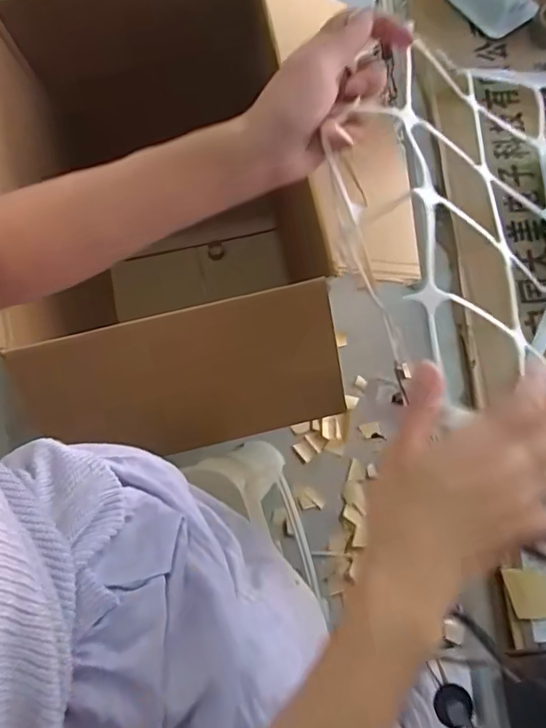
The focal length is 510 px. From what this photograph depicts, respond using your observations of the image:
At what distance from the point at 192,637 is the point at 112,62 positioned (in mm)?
805

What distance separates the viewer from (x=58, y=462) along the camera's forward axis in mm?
417

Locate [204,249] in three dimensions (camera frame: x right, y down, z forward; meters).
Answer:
(-0.151, -0.254, 1.115)

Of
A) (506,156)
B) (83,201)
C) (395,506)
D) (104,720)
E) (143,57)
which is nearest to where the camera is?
(395,506)

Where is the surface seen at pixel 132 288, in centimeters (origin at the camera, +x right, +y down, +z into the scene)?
(-30.9, -17.0, 112.9)

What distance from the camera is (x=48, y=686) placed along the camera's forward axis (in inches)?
11.14

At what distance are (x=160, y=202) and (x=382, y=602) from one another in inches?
11.79

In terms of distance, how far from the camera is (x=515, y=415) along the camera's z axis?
295 mm

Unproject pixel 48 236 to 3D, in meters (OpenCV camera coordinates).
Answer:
(-0.168, -0.096, 0.381)

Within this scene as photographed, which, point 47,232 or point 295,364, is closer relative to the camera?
point 47,232

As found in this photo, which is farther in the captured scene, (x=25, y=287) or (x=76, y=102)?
(x=76, y=102)

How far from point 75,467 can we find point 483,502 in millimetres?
297

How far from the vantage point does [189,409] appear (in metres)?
0.619

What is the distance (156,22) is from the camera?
2.440 ft

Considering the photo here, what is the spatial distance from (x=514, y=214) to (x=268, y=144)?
24.1cm

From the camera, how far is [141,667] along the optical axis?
0.343 m

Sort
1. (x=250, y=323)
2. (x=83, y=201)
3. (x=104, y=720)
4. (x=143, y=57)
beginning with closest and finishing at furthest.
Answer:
1. (x=104, y=720)
2. (x=83, y=201)
3. (x=250, y=323)
4. (x=143, y=57)

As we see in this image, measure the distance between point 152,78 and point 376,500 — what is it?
796 mm

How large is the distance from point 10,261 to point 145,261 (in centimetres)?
74.8

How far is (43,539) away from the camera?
13.37 inches

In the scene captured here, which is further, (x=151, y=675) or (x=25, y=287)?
(x=25, y=287)

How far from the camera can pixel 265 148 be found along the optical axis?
33.3 centimetres

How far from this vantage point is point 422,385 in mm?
306
